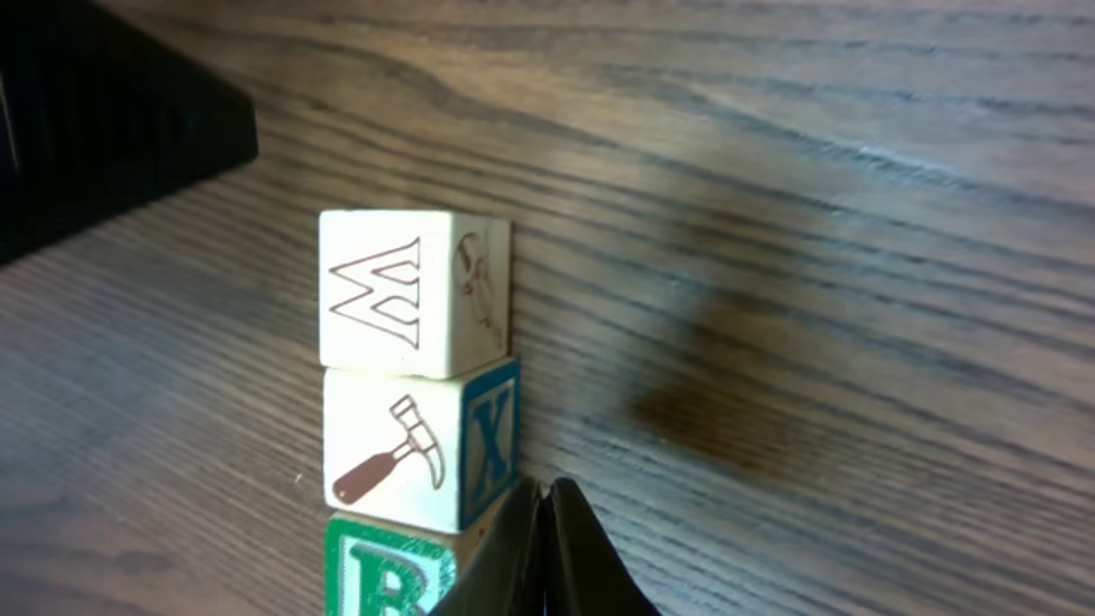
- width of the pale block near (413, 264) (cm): 4
